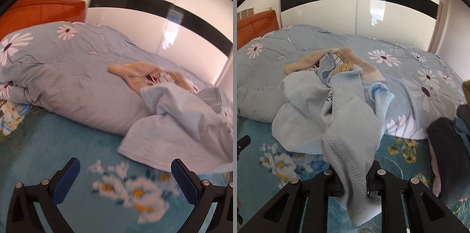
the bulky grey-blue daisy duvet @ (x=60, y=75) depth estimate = 11.0 in
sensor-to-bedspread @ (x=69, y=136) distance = 9.8 in
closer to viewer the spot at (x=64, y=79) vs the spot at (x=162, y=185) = The spot at (x=162, y=185)
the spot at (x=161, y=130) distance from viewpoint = 8.4 in
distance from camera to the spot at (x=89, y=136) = 10.2 in
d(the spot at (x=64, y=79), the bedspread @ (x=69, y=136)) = 6.2 in
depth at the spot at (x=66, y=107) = 10.0 in
